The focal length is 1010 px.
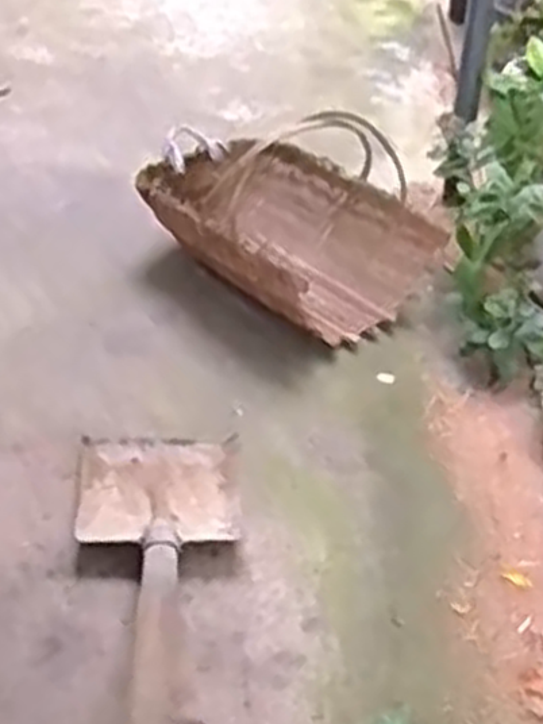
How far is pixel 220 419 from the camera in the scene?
4.897 feet

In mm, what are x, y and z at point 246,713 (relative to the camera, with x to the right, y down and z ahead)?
(-28, 383, 1069)

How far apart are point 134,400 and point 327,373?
12.04 inches

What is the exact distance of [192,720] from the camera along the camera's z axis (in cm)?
104.8

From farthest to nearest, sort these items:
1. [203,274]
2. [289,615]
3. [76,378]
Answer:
[203,274]
[76,378]
[289,615]

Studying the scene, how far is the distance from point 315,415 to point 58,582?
477 millimetres

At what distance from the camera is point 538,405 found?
4.790 feet

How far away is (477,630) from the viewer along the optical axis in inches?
45.90

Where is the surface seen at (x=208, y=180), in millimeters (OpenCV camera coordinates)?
(-111, -322, 1895)

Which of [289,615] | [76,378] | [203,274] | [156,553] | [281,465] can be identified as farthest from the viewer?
[203,274]

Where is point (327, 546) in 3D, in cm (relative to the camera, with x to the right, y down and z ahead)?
(7.2, 23.6, 127.7)

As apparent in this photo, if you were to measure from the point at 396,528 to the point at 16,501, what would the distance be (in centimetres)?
49.5

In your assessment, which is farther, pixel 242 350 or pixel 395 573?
pixel 242 350

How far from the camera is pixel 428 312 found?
1.702 meters

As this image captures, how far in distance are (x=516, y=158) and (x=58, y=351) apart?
2.697 ft

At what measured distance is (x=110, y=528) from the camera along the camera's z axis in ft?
4.183

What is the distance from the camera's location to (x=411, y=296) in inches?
67.87

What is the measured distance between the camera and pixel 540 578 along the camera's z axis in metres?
1.218

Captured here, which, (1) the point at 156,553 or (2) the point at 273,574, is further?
(2) the point at 273,574

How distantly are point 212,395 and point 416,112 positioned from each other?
1301mm

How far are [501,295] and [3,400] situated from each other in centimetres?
76.5

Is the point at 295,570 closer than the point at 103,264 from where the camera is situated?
Yes

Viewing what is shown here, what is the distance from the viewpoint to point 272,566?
124.1cm
